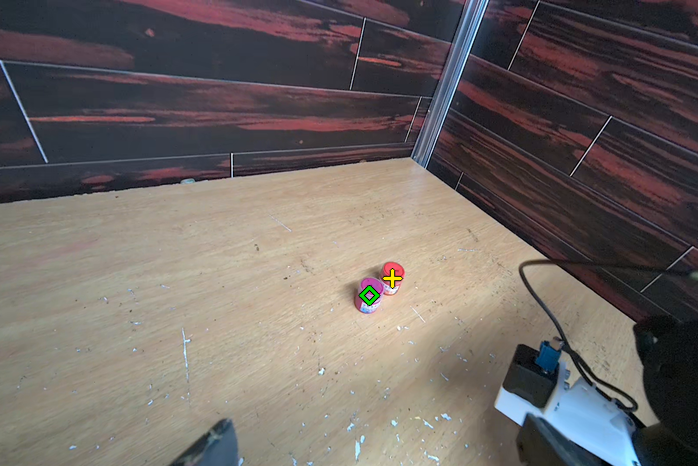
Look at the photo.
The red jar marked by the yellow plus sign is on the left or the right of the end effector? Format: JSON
{"answer": "right"}
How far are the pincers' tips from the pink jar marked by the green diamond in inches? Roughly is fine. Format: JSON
{"answer_in": 11}
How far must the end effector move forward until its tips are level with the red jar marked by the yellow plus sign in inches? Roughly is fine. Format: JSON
{"answer_in": 11}
